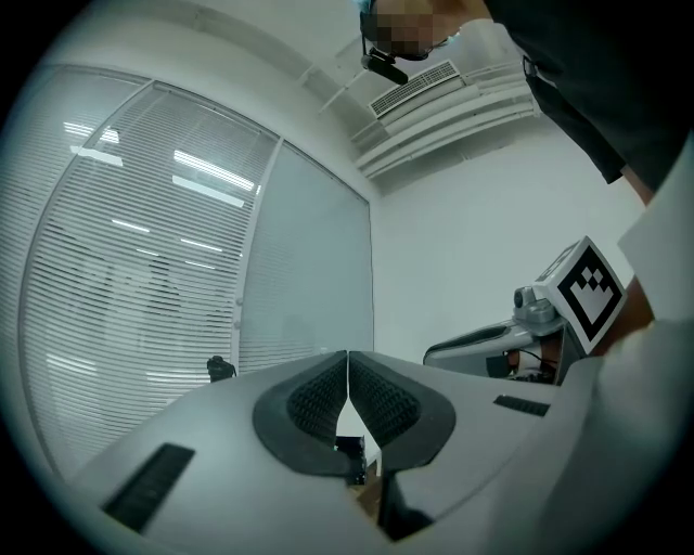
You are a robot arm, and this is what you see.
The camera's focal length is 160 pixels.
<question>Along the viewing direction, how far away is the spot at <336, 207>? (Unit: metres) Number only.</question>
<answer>1.35</answer>
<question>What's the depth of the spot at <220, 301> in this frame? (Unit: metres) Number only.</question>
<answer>0.64</answer>
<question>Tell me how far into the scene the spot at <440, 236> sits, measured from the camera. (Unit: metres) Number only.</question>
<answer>1.37</answer>
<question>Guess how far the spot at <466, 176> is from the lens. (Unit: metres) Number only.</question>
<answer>1.29</answer>
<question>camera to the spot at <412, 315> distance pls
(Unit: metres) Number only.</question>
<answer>1.38</answer>
